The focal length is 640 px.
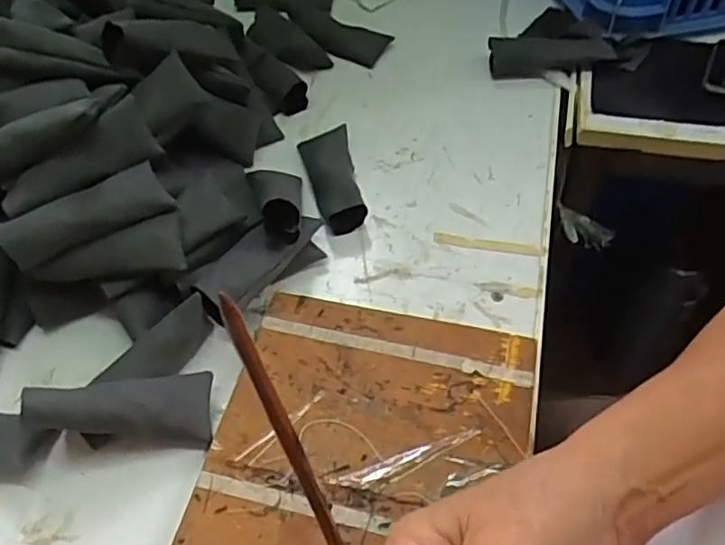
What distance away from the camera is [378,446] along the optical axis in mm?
370

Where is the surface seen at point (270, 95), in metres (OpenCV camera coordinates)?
(-0.081, -0.156, 0.558)

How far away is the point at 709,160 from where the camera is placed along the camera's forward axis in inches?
21.00

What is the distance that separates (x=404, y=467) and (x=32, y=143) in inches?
12.03

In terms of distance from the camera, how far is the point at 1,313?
1.398 feet

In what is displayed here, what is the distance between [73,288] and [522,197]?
0.34m

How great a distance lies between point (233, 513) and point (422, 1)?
1.768ft

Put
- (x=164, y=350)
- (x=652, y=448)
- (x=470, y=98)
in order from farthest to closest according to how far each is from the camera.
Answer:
(x=470, y=98)
(x=164, y=350)
(x=652, y=448)

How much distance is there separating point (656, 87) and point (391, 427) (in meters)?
0.38

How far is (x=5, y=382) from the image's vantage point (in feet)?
1.37

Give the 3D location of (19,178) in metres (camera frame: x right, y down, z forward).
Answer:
(-0.222, -0.061, 0.403)

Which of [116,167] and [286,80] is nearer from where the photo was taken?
[116,167]

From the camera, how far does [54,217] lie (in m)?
0.39

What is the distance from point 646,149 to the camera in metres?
0.54

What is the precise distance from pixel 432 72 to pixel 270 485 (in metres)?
0.39

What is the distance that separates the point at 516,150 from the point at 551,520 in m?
0.35

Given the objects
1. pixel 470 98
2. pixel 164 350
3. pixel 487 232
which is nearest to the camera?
pixel 164 350

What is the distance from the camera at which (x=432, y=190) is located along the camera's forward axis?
504mm

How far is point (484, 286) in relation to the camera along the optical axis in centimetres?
44.8

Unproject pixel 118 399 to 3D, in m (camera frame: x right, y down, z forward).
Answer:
(-0.141, 0.073, 0.364)

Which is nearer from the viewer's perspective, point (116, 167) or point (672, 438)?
point (672, 438)

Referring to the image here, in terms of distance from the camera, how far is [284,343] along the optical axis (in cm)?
41.3

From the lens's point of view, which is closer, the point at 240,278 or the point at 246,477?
the point at 246,477
